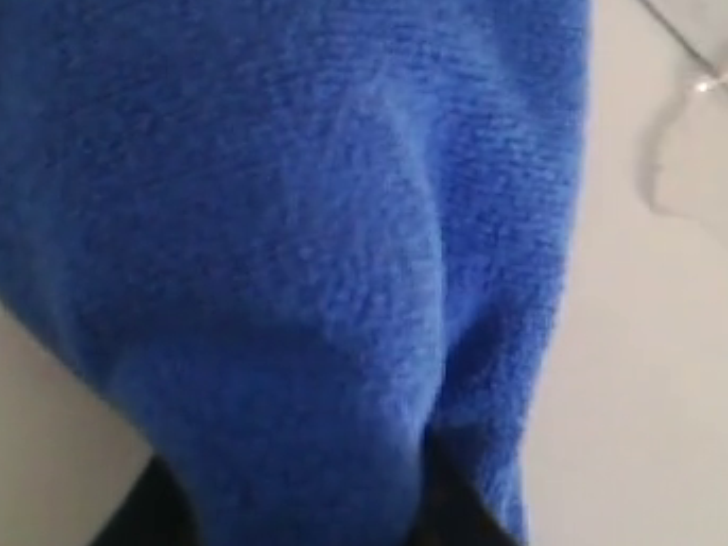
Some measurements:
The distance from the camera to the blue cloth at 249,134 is 9 cm.
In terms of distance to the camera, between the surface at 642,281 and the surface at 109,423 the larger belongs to the surface at 642,281.
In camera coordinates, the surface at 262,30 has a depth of 9 cm.
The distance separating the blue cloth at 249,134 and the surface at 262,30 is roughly 1 cm.
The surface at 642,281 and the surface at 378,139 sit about 7 cm from each other.
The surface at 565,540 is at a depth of 15 cm.
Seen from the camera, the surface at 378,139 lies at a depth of 9 cm.
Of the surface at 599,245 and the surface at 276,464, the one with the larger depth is the surface at 599,245.
